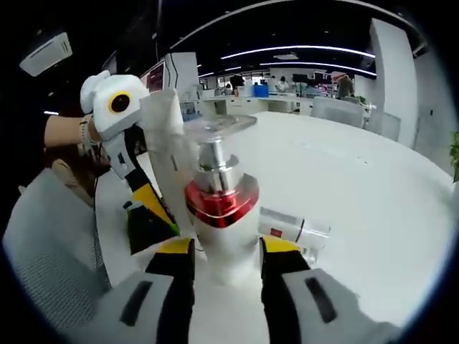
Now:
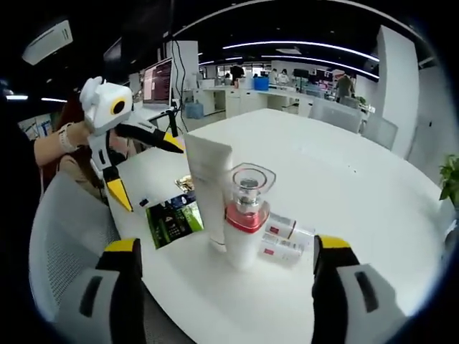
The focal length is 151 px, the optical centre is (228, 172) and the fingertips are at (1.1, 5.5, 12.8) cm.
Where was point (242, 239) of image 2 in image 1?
[211, 236]
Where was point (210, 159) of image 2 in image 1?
[163, 120]
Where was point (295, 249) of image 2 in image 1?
[307, 254]
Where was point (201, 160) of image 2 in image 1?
[155, 125]
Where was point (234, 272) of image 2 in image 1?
[222, 288]
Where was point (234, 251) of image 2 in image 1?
[212, 258]
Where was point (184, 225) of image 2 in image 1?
[165, 228]
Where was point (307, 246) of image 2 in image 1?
[321, 251]
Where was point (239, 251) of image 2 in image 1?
[218, 257]
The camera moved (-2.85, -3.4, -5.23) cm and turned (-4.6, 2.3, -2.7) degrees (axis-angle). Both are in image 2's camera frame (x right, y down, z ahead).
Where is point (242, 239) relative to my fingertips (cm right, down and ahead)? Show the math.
Match in image 1: (211, 236)
Lens distortion: small
Corrected for the turn = (211, 236) rotated by (4.6, -2.3, 2.7) degrees = (203, 221)
Parallax in x = 203 - 242 = -39 px
Pixels from centre = 203 - 228 = -25 px
Depth = (focal length · move right - pixels from centre · move ahead) / parallax = (151 · (-2.85) - (-25) · (-5.23)) / (-39) = (-430.35 - 130.75) / (-39) = -561.1 / (-39) = 14.4 cm
Right of the camera ≈ 1.4 cm
Down from the camera ≈ 6.9 cm
Offset = (right, down, depth) - fingertips = (1.4, 6.9, 14.4) - (1.1, 5.5, 12.8) = (0.3, 1.4, 1.6) cm
Between the fingers? no
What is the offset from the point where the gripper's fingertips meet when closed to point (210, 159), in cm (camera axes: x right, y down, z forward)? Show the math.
Match in image 1: (163, 120)
Lens distortion: too large to triangulate
Depth by eye ≈ 13.5 cm
Right of the camera = (x - centre x) · depth / focal length = (210 - 228) · 13.5 / 151 = -1.6 cm
Down from the camera = (y - centre y) · depth / focal length = (159 - 172) · 13.5 / 151 = -1.2 cm
Offset = (right, down, depth) - fingertips = (-1.6, -1.2, 13.5) - (1.1, 5.5, 12.8) = (-2.7, -6.7, 0.7) cm
Between the fingers? no
